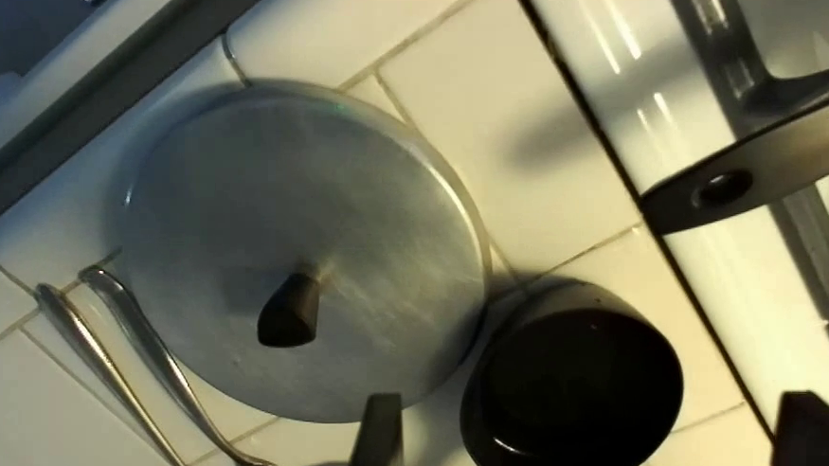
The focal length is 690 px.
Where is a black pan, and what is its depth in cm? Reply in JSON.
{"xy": [577, 385], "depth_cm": 30.4}
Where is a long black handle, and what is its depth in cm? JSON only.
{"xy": [287, 325], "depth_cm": 26.0}
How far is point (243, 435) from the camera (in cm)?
37.1
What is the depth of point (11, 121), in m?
0.351
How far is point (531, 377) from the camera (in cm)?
30.6
